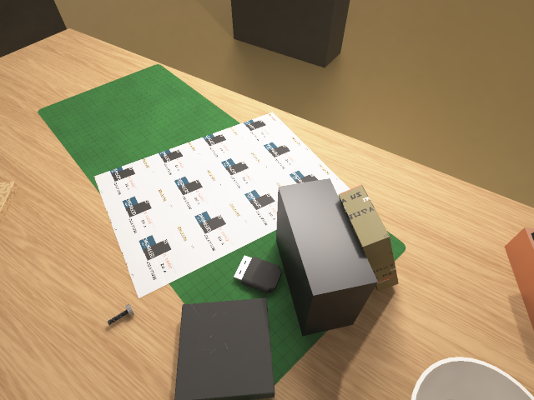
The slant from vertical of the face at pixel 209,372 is 90 degrees.
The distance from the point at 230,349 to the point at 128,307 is 118 mm.
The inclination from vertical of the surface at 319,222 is 90 degrees.
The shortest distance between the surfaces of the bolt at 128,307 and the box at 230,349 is 52 mm.
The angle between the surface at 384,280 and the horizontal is 90 degrees.
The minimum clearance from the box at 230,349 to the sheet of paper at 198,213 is 41 mm.
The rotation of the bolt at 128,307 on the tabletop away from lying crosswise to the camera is 37 degrees.
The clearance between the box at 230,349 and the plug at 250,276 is 12 mm.
